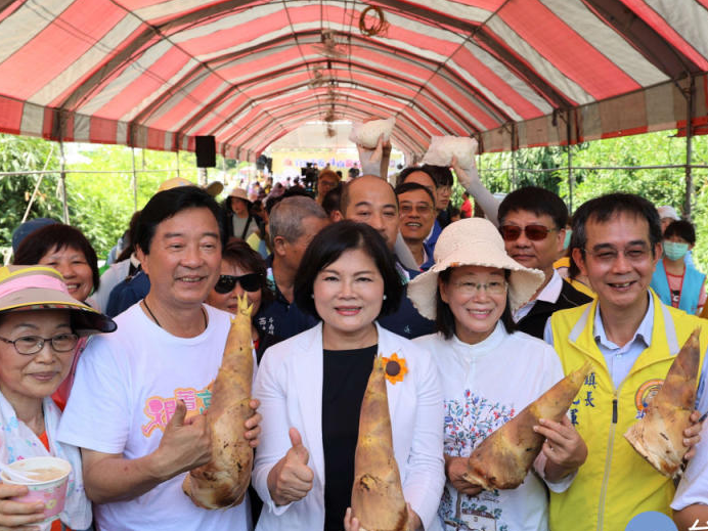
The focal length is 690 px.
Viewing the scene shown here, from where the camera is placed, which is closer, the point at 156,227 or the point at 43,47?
the point at 156,227

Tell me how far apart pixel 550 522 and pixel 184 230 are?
1380mm

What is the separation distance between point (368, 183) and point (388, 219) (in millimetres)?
201

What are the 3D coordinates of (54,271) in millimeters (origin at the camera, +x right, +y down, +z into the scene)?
(-826, 17, 1940)

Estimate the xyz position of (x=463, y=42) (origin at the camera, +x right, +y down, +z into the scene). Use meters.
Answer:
(1.33, -2.69, 8.26)

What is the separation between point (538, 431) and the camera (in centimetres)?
174

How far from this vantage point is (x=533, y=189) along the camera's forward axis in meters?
3.00

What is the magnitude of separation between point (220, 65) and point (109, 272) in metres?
7.37

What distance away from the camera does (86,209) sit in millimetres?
14940

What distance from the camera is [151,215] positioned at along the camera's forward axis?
80.3 inches

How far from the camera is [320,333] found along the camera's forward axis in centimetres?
202

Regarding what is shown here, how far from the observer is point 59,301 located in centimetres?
174

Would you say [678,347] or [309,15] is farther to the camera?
[309,15]

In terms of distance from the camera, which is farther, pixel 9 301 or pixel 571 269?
pixel 571 269

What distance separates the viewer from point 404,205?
3728 mm

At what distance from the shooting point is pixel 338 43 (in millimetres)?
10398

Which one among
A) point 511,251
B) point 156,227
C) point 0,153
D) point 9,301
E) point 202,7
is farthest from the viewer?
point 0,153

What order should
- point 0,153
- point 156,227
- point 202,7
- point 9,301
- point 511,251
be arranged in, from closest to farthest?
point 9,301 → point 156,227 → point 511,251 → point 202,7 → point 0,153

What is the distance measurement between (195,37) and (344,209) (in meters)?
5.86

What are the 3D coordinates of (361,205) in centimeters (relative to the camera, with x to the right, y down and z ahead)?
(4, -27, 314)

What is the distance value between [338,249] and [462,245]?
391mm

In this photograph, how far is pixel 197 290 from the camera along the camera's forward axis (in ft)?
6.37

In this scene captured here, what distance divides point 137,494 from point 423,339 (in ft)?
3.09
